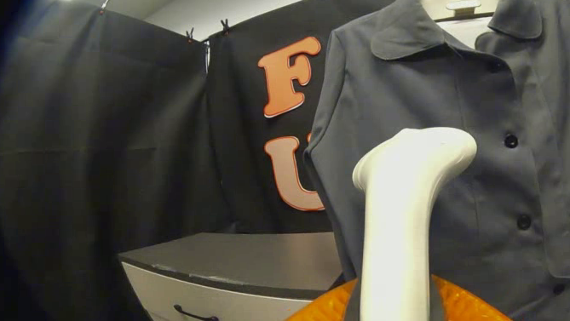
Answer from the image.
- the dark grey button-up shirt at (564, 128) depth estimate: 180 millimetres
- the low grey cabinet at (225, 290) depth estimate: 392 millimetres
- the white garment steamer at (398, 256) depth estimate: 104 millimetres
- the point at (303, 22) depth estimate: 1138 millimetres
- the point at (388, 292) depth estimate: 93 millimetres
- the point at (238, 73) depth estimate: 1267 millimetres
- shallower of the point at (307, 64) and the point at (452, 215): The point at (452, 215)
